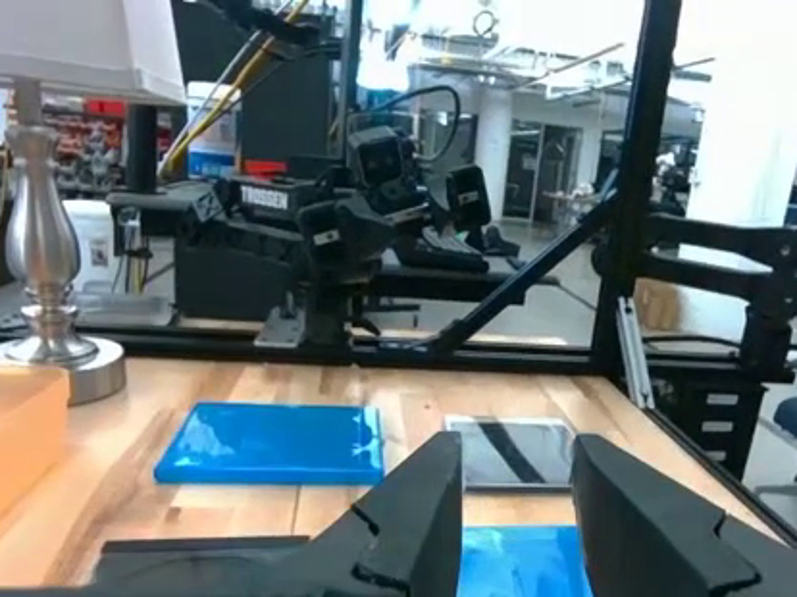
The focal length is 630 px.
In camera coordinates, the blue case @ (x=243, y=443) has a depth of 18.8 inches.
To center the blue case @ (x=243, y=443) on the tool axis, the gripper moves 7.2 inches to the left and 6.9 inches down.
